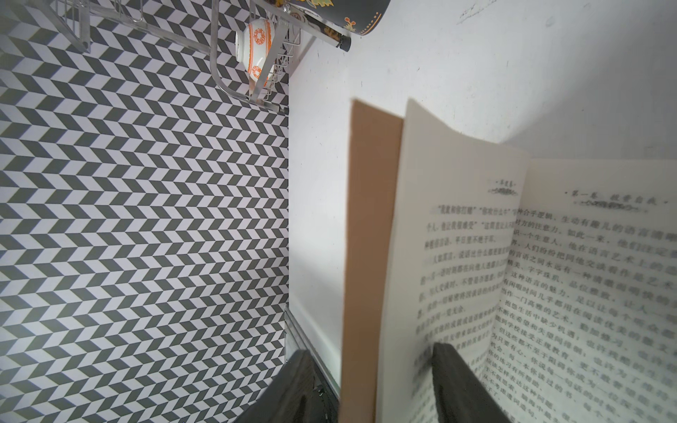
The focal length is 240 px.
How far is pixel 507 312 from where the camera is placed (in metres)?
0.148

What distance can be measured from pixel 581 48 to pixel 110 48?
2.208 ft

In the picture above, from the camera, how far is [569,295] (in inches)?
4.83

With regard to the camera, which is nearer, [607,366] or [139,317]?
[607,366]

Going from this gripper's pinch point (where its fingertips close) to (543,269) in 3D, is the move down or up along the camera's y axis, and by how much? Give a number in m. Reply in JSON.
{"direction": "up", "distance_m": 0.024}

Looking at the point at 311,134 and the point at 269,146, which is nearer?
the point at 311,134

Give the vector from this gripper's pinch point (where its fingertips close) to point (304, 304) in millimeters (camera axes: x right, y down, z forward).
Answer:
(-96, 122, 409)

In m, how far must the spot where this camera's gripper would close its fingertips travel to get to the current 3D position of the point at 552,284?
0.116

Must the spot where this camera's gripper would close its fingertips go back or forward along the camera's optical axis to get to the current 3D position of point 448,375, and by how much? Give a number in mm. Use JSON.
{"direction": "back", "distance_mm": 22}

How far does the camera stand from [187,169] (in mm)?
517

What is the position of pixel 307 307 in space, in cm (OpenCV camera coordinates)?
(-8.6, 17.2, 48.7)

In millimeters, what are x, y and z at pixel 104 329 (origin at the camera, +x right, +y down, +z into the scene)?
(-504, 211, 484)

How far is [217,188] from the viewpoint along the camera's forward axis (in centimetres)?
54.9

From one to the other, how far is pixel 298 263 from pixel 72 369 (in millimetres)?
478

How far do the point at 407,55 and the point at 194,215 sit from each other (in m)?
0.530

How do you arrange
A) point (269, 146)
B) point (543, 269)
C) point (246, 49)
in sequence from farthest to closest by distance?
point (269, 146), point (246, 49), point (543, 269)

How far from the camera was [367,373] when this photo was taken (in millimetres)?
69

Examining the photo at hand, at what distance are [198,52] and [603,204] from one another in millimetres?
670

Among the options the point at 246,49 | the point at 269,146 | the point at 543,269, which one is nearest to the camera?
the point at 543,269

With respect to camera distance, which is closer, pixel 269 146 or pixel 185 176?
pixel 185 176

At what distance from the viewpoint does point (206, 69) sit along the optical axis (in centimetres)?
51.1

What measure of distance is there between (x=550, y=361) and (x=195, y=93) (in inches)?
26.18

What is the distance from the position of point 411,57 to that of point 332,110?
16.7 cm

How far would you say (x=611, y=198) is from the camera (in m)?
0.109

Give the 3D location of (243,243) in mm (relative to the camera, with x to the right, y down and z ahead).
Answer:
(-265, 60, 592)

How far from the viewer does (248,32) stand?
0.437 meters

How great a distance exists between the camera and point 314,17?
27.8 cm
